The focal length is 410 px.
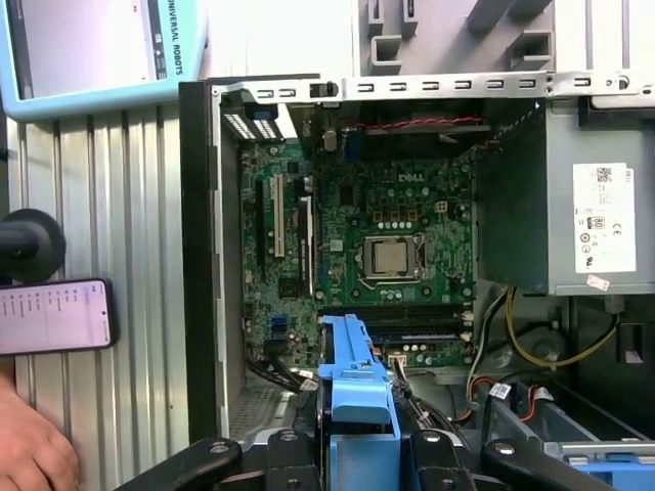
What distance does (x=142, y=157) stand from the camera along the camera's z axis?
0.453 meters

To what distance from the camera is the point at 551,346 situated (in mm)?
435

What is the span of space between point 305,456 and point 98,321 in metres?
0.425

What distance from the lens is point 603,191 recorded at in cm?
28.5

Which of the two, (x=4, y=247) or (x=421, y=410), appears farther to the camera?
(x=4, y=247)

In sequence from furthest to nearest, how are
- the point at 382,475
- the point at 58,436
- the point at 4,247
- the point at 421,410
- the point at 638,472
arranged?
the point at 58,436, the point at 4,247, the point at 421,410, the point at 638,472, the point at 382,475

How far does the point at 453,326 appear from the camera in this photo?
1.390 feet

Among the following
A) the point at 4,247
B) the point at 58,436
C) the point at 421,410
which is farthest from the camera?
the point at 58,436

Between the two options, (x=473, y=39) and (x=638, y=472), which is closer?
(x=638, y=472)

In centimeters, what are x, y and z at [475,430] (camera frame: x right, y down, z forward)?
(14.3, 17.5, 38.9)

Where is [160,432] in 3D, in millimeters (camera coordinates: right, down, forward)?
(-191, 208, 457)

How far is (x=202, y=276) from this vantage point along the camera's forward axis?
278mm

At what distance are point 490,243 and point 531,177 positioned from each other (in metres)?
0.105

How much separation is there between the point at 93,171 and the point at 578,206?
482mm

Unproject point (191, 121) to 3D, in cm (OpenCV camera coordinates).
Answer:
(-9.3, -8.8, 27.7)

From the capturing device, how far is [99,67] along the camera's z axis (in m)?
0.424

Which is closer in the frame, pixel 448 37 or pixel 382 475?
pixel 382 475

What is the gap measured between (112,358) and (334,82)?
0.390 metres

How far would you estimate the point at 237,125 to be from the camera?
370 mm

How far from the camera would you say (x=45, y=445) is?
0.434m

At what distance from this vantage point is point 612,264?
0.285 meters

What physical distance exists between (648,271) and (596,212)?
0.056 m

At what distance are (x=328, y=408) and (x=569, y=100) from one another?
0.278 metres
